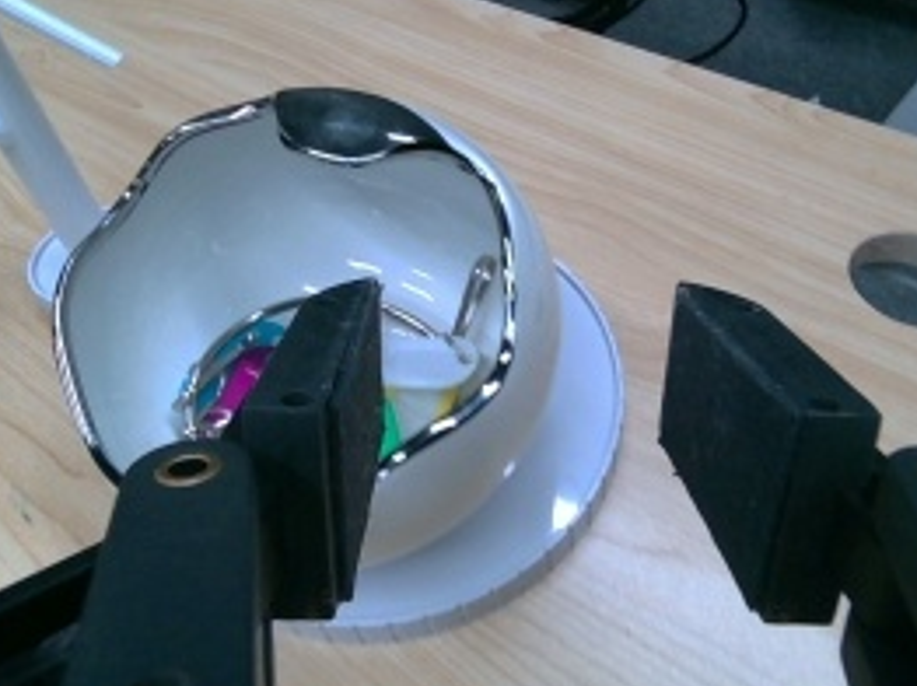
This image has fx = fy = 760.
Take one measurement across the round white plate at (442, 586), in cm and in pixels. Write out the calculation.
Actual size ~ 12.1 cm
Edges: (395, 636), (612, 340)
Size in the image = sqrt((612 - 395)**2 + (636 - 340)**2) = 367 px
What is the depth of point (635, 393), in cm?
27.2
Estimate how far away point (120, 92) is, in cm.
41.7
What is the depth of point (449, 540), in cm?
22.9
